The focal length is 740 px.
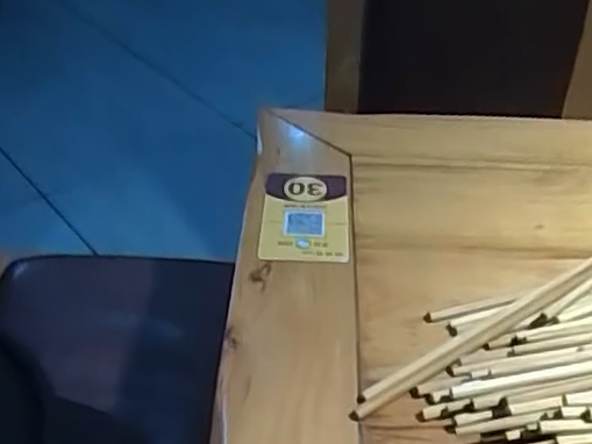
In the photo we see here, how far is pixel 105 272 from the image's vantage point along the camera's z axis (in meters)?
0.908

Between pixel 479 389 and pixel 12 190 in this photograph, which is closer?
pixel 479 389

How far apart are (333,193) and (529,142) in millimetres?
211

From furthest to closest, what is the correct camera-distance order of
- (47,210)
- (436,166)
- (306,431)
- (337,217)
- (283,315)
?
(47,210), (436,166), (337,217), (283,315), (306,431)

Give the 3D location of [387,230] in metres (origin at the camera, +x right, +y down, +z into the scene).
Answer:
(0.073, 0.007, 0.590)

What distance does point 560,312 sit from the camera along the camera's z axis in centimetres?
50.6

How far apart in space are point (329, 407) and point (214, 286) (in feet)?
1.439

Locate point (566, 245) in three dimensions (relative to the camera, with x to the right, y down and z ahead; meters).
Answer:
(0.212, 0.019, 0.579)

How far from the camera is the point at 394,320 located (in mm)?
518

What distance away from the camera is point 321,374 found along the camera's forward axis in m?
0.471

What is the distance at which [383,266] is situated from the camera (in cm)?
55.8

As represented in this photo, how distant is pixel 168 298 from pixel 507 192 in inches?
16.39

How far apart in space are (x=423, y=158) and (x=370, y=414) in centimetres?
29.1

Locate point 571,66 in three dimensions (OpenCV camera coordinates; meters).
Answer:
(0.463, -0.261, 1.246)

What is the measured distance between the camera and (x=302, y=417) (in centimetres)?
44.4

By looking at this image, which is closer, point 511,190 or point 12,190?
point 511,190

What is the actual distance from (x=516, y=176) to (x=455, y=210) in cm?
8.5

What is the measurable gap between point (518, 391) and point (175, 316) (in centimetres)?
47.9

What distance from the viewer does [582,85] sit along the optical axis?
1.258 meters

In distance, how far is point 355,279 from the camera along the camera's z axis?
0.540 metres

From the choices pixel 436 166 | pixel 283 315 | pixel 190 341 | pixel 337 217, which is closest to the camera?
pixel 283 315

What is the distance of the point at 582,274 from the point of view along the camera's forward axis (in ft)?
1.763

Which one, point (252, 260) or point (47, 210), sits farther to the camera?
point (47, 210)
